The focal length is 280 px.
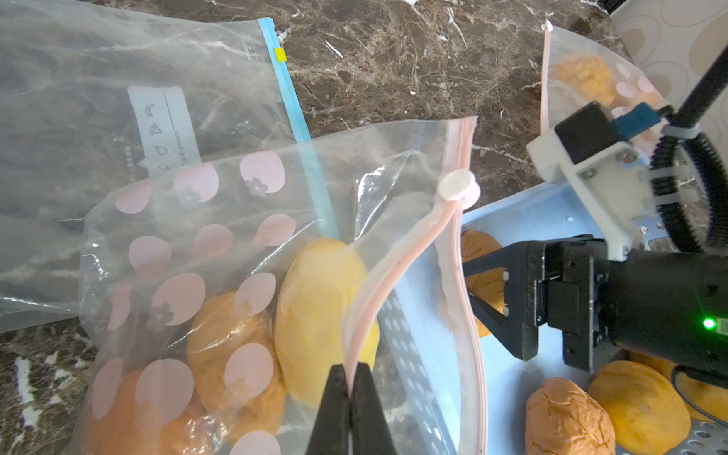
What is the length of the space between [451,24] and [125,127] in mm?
424

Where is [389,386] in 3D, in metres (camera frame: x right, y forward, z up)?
(0.020, 0.237, -0.124)

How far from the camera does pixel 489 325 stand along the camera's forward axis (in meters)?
0.20

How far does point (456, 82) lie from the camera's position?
0.37 m

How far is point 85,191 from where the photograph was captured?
0.19m

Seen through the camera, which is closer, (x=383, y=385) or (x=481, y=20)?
(x=383, y=385)

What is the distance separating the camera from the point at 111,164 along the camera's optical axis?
20.4 centimetres

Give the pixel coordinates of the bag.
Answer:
[220,240]

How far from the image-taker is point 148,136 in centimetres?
21.7

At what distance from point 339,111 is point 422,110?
0.351 ft

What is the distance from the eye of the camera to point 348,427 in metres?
0.07

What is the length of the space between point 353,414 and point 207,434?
0.310 ft

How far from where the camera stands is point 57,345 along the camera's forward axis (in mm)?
169

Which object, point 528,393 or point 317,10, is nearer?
point 528,393

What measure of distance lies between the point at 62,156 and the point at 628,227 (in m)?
0.40

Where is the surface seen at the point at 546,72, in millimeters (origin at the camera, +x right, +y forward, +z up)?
(252, 398, 202)

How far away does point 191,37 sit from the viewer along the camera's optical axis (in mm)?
255

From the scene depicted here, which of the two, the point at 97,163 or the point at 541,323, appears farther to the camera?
the point at 97,163
